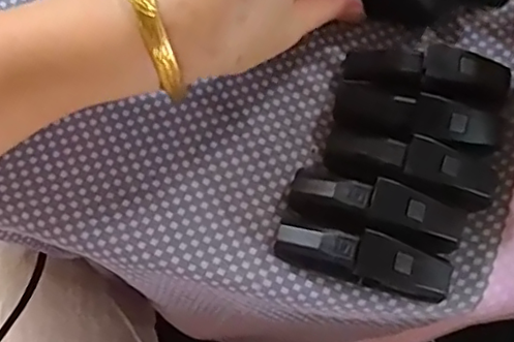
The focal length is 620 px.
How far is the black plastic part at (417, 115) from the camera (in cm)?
26.8
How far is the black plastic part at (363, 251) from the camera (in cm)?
25.5
